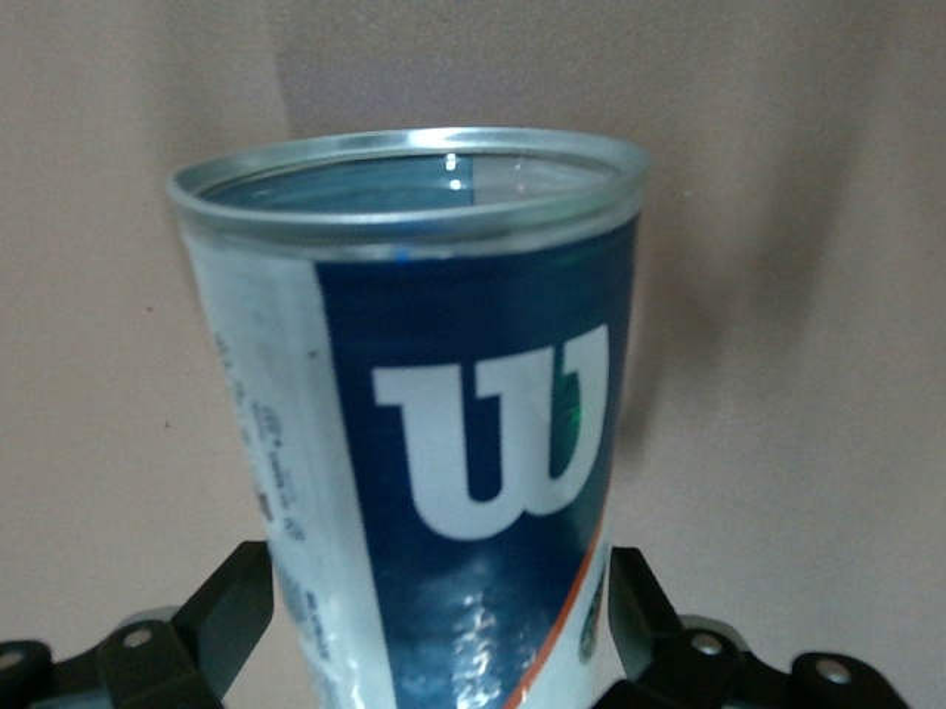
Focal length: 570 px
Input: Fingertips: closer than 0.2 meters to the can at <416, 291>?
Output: yep
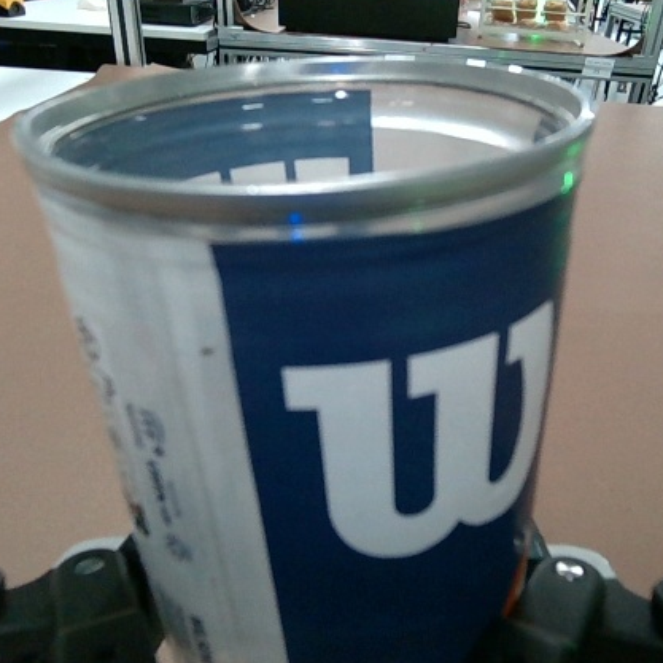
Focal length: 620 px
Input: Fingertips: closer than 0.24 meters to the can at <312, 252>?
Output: yep
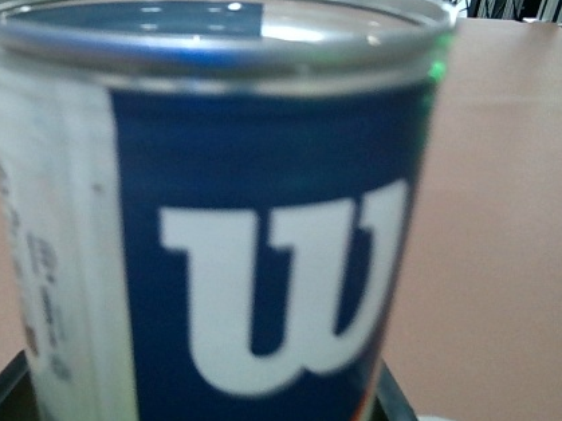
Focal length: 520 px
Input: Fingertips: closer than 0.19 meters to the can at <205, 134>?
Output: yep
